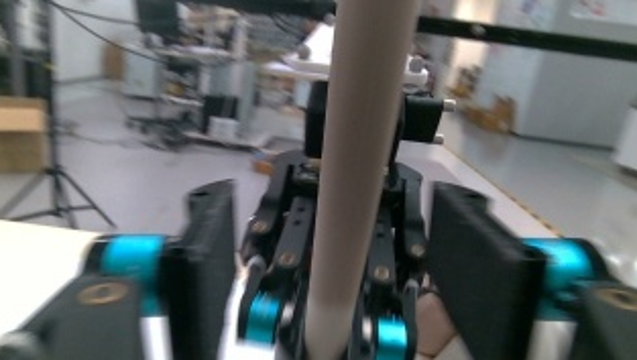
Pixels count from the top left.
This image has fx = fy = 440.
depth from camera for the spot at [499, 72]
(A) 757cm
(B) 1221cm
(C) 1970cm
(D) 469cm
D
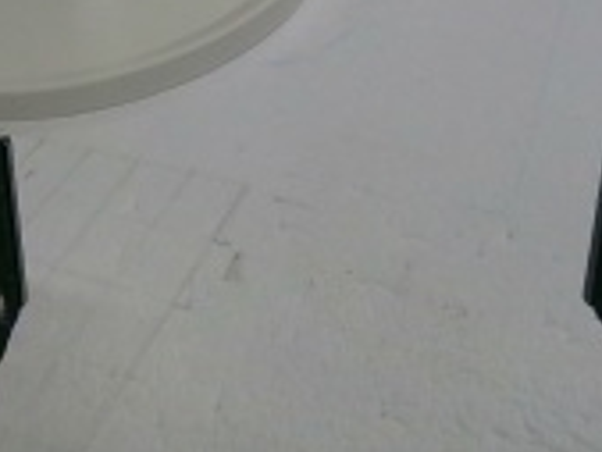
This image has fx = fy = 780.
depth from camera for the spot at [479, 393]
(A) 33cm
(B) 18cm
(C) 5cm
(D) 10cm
B
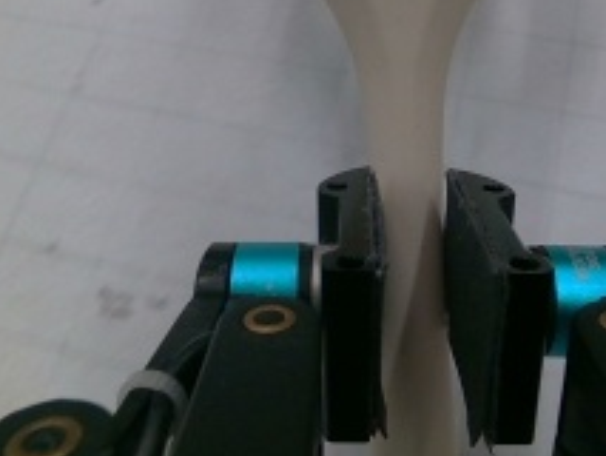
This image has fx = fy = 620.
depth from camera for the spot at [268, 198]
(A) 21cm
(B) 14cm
B
